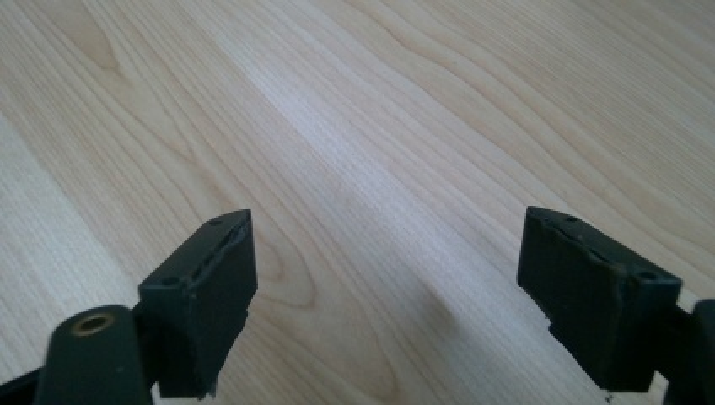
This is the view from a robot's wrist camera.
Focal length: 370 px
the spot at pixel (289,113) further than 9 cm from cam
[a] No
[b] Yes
b
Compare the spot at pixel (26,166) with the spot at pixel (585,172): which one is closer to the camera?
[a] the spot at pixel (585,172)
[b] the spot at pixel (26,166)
b
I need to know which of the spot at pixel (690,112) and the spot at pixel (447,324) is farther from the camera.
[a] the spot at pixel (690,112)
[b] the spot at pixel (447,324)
a
